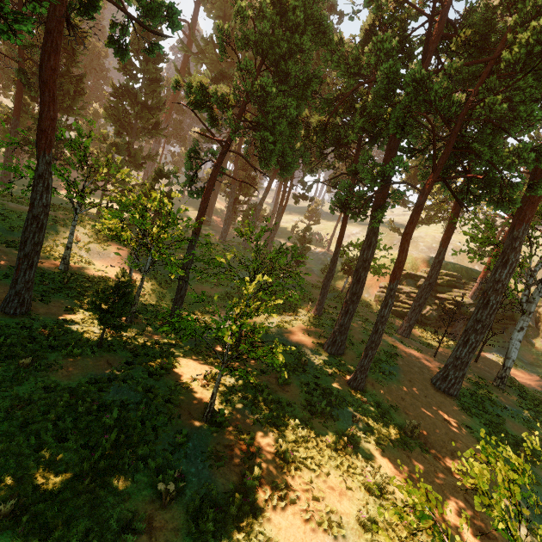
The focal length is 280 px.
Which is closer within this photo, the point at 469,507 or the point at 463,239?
the point at 469,507

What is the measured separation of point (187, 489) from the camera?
291 inches

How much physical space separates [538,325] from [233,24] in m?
51.5

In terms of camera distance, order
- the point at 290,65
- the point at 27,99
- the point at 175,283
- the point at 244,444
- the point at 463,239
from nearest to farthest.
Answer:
1. the point at 244,444
2. the point at 290,65
3. the point at 175,283
4. the point at 27,99
5. the point at 463,239

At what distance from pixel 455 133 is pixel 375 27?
11.9 metres

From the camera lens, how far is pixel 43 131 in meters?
11.3

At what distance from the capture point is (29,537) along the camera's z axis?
217 inches

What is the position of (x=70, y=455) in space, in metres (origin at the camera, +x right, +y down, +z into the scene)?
(-5.41, 4.98, 7.46)

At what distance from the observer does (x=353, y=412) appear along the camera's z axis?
495 inches

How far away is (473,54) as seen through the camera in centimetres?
1464

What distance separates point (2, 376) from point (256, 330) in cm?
853

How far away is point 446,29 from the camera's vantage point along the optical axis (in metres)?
16.5

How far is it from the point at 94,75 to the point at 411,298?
2559 inches

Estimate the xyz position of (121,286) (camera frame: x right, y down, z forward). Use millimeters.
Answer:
(-6426, 688, 11894)

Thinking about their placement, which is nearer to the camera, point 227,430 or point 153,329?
point 227,430

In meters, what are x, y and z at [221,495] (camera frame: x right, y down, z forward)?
(-1.34, 6.10, 7.49)

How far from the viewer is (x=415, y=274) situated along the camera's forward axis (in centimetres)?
3415

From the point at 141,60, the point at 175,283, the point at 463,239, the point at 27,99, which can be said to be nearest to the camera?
the point at 175,283

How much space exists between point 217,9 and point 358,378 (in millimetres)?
44522

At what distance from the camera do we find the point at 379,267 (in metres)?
26.9

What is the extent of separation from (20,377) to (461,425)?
19.1 meters

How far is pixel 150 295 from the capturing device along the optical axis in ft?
74.7

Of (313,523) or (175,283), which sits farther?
(175,283)
